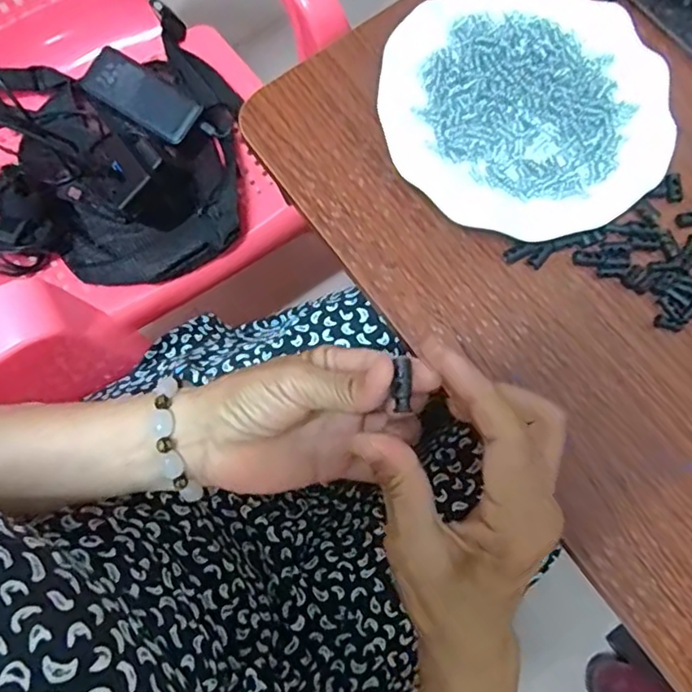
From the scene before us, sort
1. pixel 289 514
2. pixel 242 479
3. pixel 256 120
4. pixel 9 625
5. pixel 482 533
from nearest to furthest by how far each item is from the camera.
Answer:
pixel 9 625
pixel 482 533
pixel 242 479
pixel 256 120
pixel 289 514

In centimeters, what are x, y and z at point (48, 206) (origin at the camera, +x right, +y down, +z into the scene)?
(-28.5, -13.4, 57.1)

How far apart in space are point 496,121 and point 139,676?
36.9 centimetres

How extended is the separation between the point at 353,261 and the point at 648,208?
196 millimetres

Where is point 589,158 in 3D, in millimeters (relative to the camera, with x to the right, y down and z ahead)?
(159, -122, 390)

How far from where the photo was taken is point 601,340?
386 millimetres

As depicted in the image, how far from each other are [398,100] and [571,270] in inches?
6.23

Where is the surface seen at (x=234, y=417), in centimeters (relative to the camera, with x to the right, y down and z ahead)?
(-5.4, 3.4, 29.3)

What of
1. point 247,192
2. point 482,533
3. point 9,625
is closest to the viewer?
point 9,625

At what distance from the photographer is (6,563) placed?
234 millimetres

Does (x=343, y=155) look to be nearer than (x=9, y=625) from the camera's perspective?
No

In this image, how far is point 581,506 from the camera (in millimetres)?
368

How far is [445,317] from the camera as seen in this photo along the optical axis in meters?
0.386

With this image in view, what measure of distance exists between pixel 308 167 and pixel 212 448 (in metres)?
0.202

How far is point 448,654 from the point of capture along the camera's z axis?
0.275 meters

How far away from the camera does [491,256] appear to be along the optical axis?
392mm

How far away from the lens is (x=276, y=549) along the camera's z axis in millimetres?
442

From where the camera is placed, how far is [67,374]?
438 mm

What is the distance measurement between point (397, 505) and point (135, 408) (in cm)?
14.6

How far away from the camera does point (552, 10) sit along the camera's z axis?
404 mm

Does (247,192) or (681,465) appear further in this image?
(247,192)

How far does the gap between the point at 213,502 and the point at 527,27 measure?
15.98 inches
